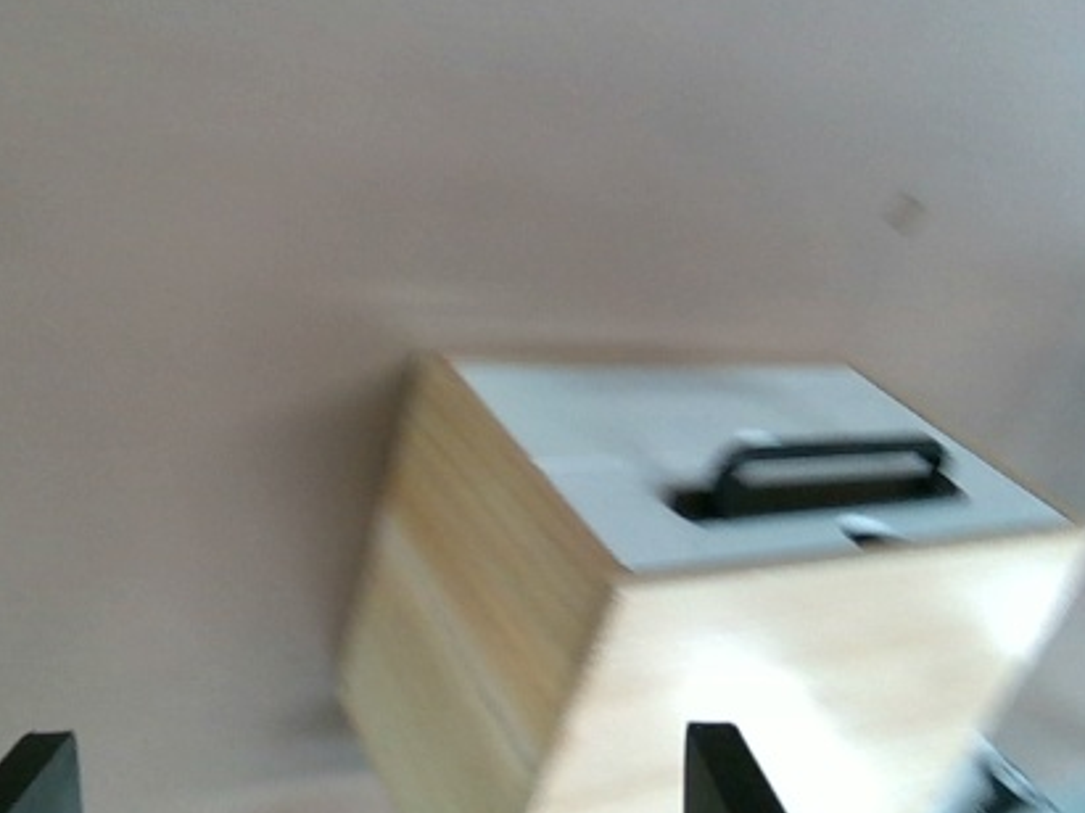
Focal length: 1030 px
the handle at (819, 476) est. width = 4 cm
